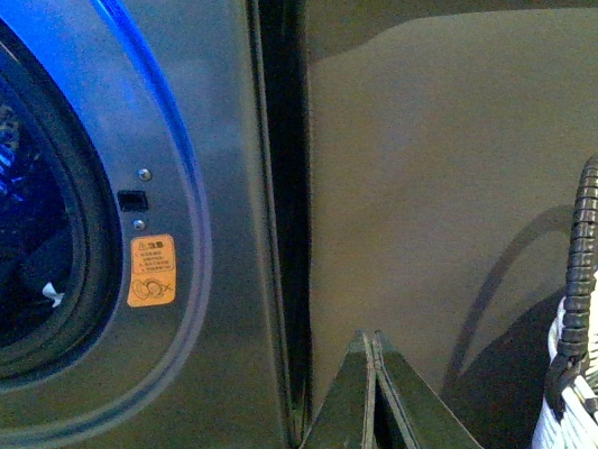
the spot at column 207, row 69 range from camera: 25.5 cm
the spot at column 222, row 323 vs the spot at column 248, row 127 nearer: the spot at column 248, row 127
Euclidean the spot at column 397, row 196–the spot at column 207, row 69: 14.9 cm
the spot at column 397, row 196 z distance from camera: 31.1 cm
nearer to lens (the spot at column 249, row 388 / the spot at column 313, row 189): the spot at column 313, row 189
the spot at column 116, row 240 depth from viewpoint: 32.5 cm
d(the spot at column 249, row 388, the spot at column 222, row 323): 7.6 cm
